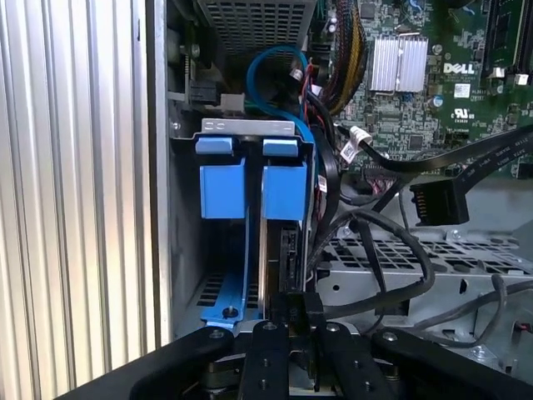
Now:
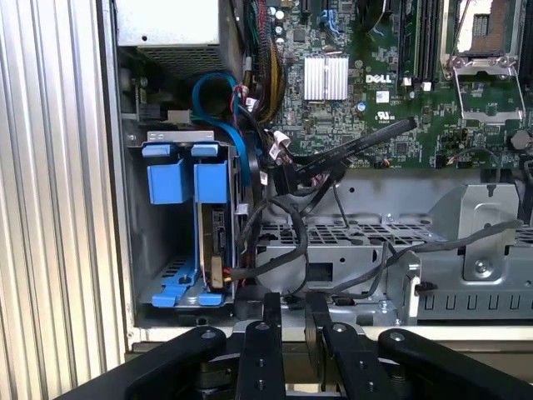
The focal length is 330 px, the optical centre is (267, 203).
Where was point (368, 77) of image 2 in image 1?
[447, 65]
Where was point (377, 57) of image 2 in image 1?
[460, 42]
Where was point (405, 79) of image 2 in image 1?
[497, 70]
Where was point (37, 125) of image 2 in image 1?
[41, 108]
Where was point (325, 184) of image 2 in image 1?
[387, 193]
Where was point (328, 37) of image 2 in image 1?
[403, 14]
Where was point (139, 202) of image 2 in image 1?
[179, 213]
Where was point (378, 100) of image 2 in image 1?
[456, 94]
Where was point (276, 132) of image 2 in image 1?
[353, 128]
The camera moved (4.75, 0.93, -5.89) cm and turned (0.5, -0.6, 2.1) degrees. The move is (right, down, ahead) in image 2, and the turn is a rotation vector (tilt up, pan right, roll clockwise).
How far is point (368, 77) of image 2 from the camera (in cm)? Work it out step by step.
Same point in image 1: (447, 65)
Lens distortion: small
With the camera's turn undone = (447, 65) rotated by (-0.5, 0.6, -2.1) degrees = (446, 61)
Disparity in x = 446 - 368 = 78 px
Pixels from centre = 446 - 267 = 179 px
Depth = (focal length × move right - pixels from centre × move ahead) / disparity = (330 × 4.75 - 179 × (-5.89)) / 78 = (1567.5 - (-1054.31)) / 78 = 2621.81 / 78 = 33.6 cm
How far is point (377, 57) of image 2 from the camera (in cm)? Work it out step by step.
Same point in image 1: (460, 42)
Lens distortion: small
With the camera's turn undone = (460, 42) rotated by (-0.5, 0.6, -2.1) degrees = (458, 38)
Disparity in x = 458 - 377 = 81 px
Pixels from centre = 458 - 267 = 191 px
Depth = (focal length × move right - pixels from centre × move ahead) / disparity = (330 × 4.75 - 191 × (-5.89)) / 81 = (1567.5 - (-1124.99)) / 81 = 2692.49 / 81 = 33.2 cm
